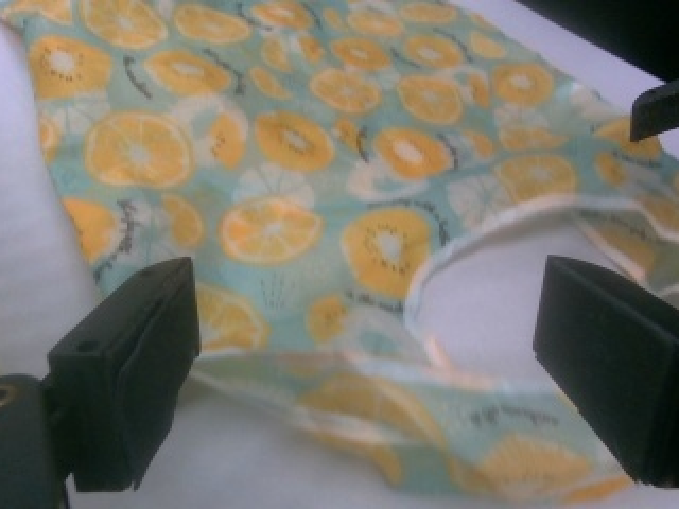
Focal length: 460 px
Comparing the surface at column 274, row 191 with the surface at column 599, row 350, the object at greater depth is the surface at column 274, row 191.
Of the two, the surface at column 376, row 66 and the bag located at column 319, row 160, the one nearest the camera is the bag located at column 319, row 160.
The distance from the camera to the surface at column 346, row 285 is 20.7 cm.
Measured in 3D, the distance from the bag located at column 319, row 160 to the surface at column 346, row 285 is 8.5 cm.
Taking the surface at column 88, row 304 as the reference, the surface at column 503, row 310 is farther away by 4.5 cm.
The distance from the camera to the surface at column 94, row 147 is 21.6 cm.
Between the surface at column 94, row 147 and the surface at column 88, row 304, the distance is 8.1 cm.
